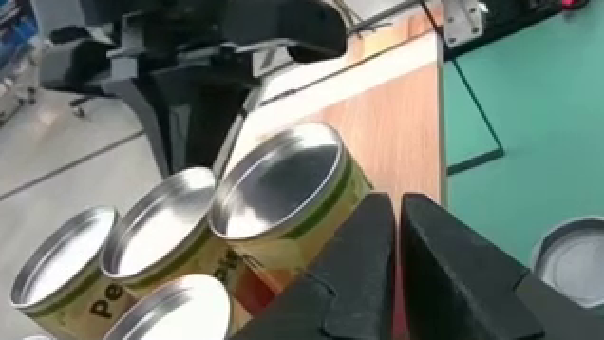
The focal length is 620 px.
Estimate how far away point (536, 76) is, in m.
0.640
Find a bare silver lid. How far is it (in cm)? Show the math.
Pixel: (168, 213)
Edge pixels: (104, 272), (214, 175)
Size in the image = sqrt((214 - 104)**2 + (272 - 175)**2) = 147 px
Real size ~ 6.6 cm
Depth = focal length * real size / size in the image = 620 * 6.6 / 147 = 27.8 cm
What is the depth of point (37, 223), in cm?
342.0
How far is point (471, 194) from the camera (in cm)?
56.2
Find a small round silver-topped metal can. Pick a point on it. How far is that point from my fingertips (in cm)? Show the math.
Where the fingertips would meet: at (397, 219), depth ~ 11.0 cm
Small round silver-topped metal can: at (293, 188), depth ~ 25.3 cm
Ahead = object depth - fingertip depth = 25.3 - 11.0 = 14.3 cm
Right of the fingertips ~ -2.9 cm
Down from the fingertips ~ 1.3 cm
Straight-line distance = sqrt(ahead**2 + right**2 + down**2) = sqrt(14.3**2 + (-2.9)**2 + 1.3**2) = 14.6 cm
